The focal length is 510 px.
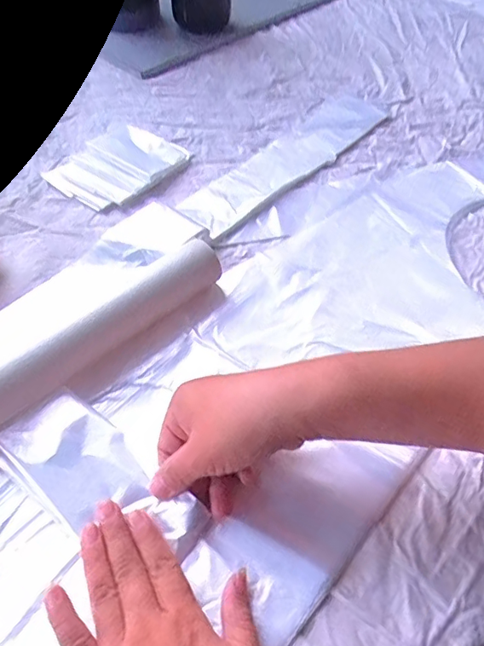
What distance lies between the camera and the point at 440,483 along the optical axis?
1.090ft

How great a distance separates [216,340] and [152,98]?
387 mm

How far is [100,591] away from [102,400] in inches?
4.93

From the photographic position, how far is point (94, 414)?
33.9cm

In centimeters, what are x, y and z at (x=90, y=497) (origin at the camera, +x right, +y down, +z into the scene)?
(-9.3, 10.7, 31.2)

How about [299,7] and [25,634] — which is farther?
[299,7]

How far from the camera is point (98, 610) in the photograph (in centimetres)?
26.6

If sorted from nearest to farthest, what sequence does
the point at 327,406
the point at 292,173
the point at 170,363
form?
1. the point at 327,406
2. the point at 170,363
3. the point at 292,173

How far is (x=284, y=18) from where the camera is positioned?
79.5 cm

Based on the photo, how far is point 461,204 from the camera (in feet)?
1.658

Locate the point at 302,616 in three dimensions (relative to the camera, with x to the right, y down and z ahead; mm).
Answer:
(33, 161, 280)

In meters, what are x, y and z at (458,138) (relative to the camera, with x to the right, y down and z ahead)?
(0.248, -0.211, 0.582)

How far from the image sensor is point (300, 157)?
0.555 meters

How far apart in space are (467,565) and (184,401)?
19.3cm

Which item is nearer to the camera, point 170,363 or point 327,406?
point 327,406

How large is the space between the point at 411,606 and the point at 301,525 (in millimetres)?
73

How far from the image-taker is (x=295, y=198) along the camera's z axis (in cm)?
51.1

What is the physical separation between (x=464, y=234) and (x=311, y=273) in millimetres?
165

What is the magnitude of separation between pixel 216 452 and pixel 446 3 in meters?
0.886

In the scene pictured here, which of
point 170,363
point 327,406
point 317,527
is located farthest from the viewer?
point 170,363

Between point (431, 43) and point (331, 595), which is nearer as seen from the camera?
point (331, 595)

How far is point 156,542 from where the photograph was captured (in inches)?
11.44

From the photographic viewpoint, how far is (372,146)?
57.5 centimetres
